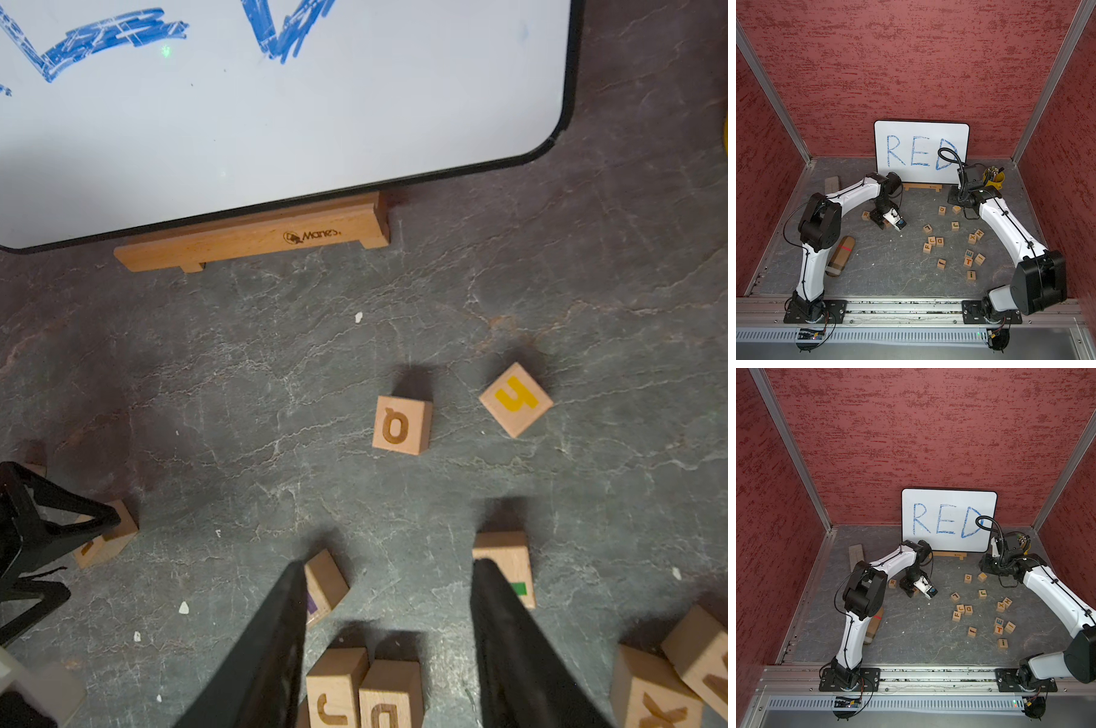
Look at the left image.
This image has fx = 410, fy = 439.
Q: In this wrist-cam shot, is the wooden stand located at 251,237 on the left or the right side of the fingers?
A: left
Q: Along the tool's up/down axis, how far is the wooden stand located at 251,237 from the gripper's pointing line?
A: up by 0.036 metres
Q: Guess how far the wooden stand located at 251,237 is from the lens.
A: 0.257 metres
